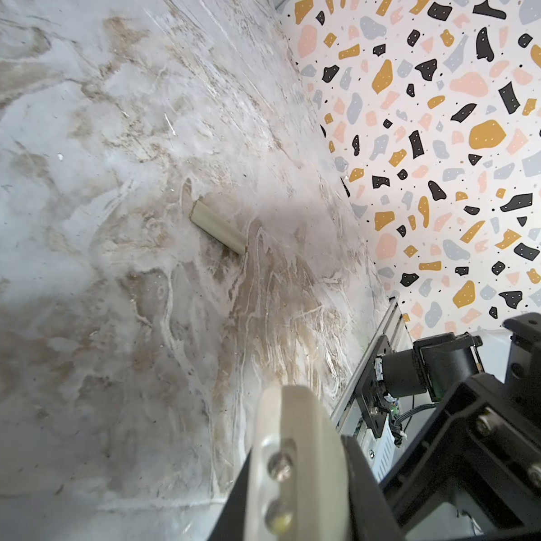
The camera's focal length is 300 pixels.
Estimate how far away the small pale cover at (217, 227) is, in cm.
27.0
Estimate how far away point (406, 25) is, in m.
0.646
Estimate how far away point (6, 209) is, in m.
0.148
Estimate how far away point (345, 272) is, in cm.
52.9
